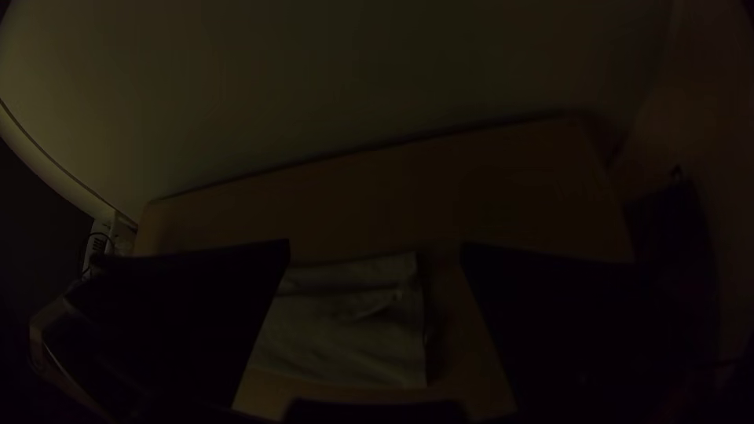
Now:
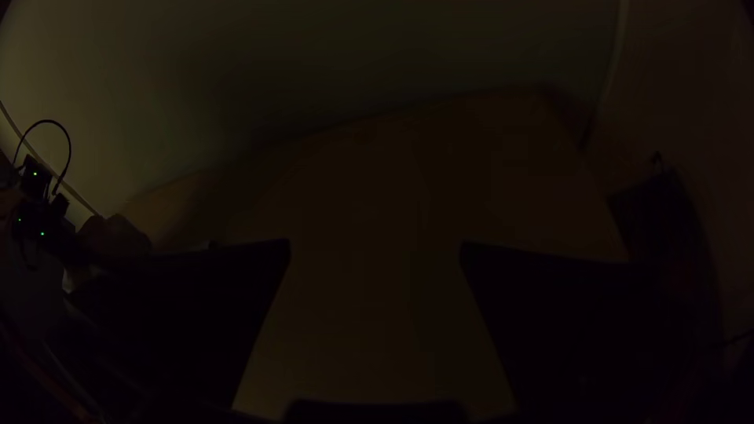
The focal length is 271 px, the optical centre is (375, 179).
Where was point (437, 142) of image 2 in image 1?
[489, 176]
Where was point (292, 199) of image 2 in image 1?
[341, 226]
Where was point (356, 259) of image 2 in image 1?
[411, 294]
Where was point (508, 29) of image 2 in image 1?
[563, 57]
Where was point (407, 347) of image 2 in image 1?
[454, 373]
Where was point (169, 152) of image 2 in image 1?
[197, 160]
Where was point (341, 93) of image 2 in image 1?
[389, 112]
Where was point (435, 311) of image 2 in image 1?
[480, 344]
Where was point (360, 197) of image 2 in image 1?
[413, 231]
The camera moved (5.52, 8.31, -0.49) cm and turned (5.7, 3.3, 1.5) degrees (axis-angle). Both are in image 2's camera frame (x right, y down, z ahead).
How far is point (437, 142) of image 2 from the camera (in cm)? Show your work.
In image 1: (489, 176)
Lens distortion: small
Without the rotation = (489, 176) rotated by (-5.7, -3.3, -1.5) degrees = (472, 200)
Disparity in y = 200 - 142 = 58 px
Pixels from centre = 200 - 179 = 21 px
Depth = (focal length * move down - pixels from centre * move ahead) / disparity = (271 * 8.31 - 21 * (-0.49)) / 58 = (2252.01 - (-10.29)) / 58 = 2262.3 / 58 = 39.0 cm
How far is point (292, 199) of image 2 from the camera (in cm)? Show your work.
In image 1: (341, 226)
Lens distortion: small
Without the rotation = (341, 226) rotated by (-5.7, -3.3, -1.5) degrees = (326, 256)
Disparity in y = 256 - 199 = 57 px
Pixels from centre = 256 - 179 = 77 px
Depth = (focal length * move down - pixels from centre * move ahead) / disparity = (271 * 8.31 - 77 * (-0.49)) / 57 = (2252.01 - (-37.73)) / 57 = 2289.74 / 57 = 40.2 cm
